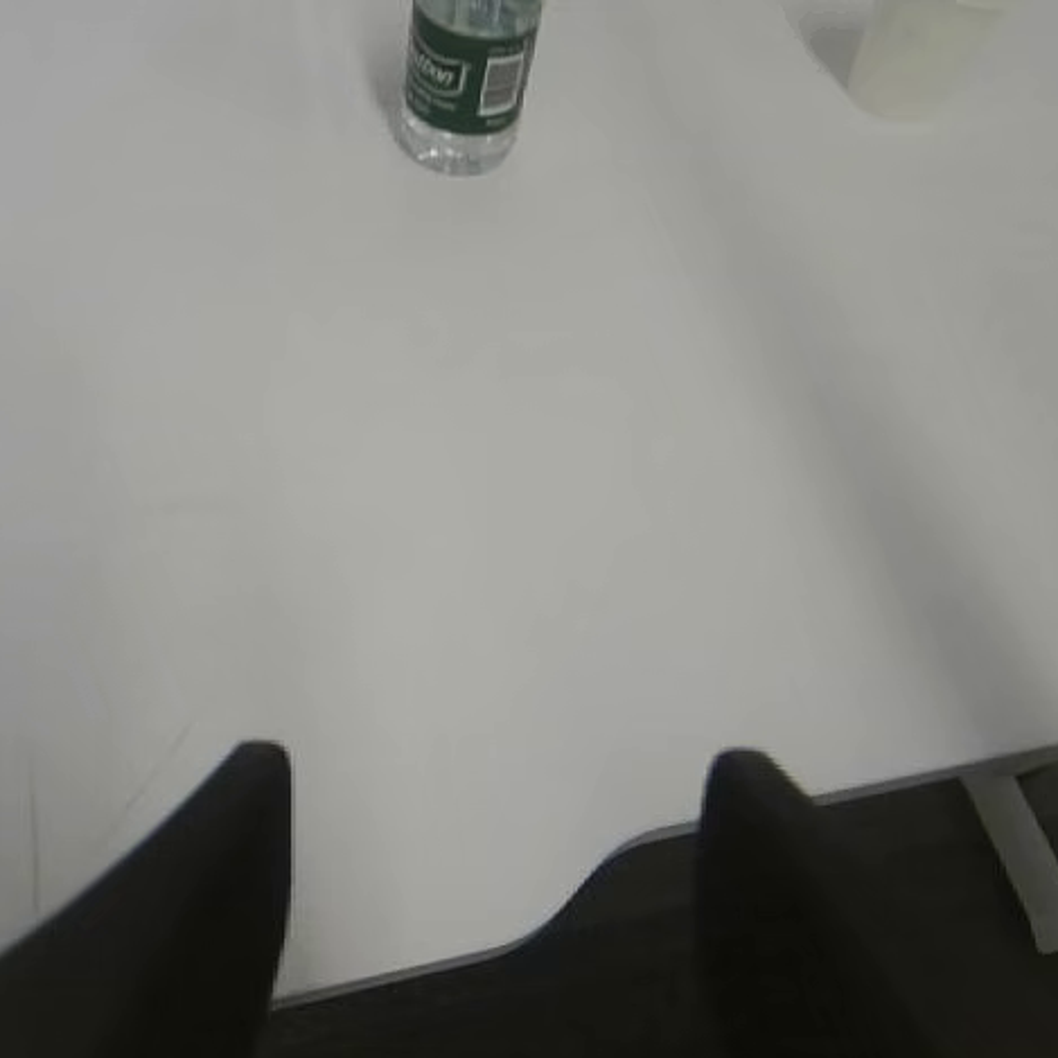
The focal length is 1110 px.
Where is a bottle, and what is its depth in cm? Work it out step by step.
Location: (470, 86)
Opposite edges: (403, 68), (524, 93)
Apparent span = sqrt((524 - 403)^2 + (93 - 68)^2) = 124 px
Actual span ≈ 5.4 cm
Distance from the camera = focal length * actual span / apparent span = 1110 * 5.4 / 124 = 48.3 cm
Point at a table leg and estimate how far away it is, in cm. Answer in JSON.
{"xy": [1032, 869], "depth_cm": 107.8}
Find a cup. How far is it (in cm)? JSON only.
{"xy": [905, 57], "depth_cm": 57.7}
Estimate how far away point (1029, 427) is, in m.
0.482
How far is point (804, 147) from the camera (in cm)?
57.9
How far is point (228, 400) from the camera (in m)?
0.431
